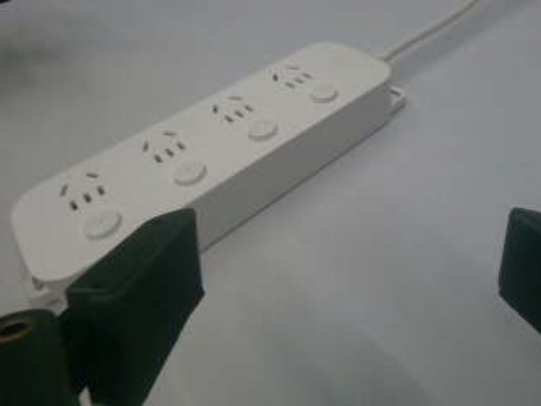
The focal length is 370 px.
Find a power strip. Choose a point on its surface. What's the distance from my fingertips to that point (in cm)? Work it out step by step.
Where the fingertips would meet: at (337, 224), depth ≈ 11.2 cm
Power strip: at (215, 161), depth ≈ 17.4 cm
Forward = object depth - fingertip depth = 17.4 - 11.2 = 6.2 cm
Right of the fingertips ≈ -5.3 cm
Down from the fingertips ≈ -2.6 cm
Total distance = √(forward² + right² + down²) = √(6.2² + (-5.3)² + (-2.6)²) = 8.6 cm
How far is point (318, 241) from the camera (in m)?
0.177
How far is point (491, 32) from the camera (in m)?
0.288
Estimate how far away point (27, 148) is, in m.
0.252
